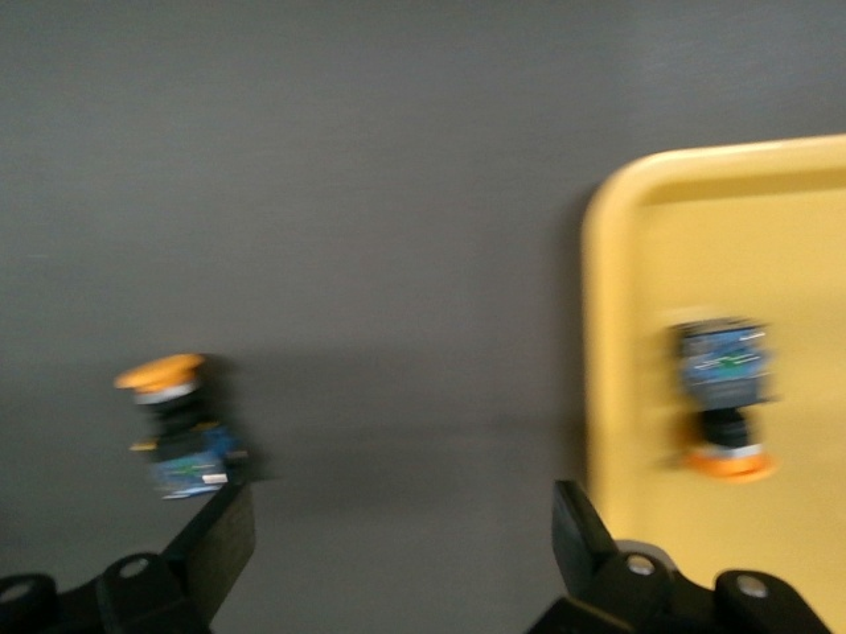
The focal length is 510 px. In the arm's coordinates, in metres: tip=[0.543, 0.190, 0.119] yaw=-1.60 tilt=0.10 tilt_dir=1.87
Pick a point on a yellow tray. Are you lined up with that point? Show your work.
Yellow tray: pixel (711, 231)
Going straight down, the gripper lands at: (426, 389)
Offset right in the picture ≈ 0.149 m
Offset up in the picture ≈ 0.086 m
Picture right, in the arm's axes = (cos(yaw), sin(yaw)) = (cos(-1.60), sin(-1.60)) = (-0.029, -1.000)
Picture up, in the arm's axes = (-sin(yaw), cos(yaw)) = (1.000, -0.029)
Move = offset right × picture right + offset up × picture up = 0.149 × (-0.029, -1.000) + 0.086 × (1.000, -0.029) = (0.082, -0.151) m
Target = tip + move = (0.543, 0.190) + (0.082, -0.151) = (0.625, 0.039) m
Length of the move = √(0.082² + (-0.151)²) = 0.172 m
Lined up (within 0.02 m)? 0.172 ≥ 0.02, so no
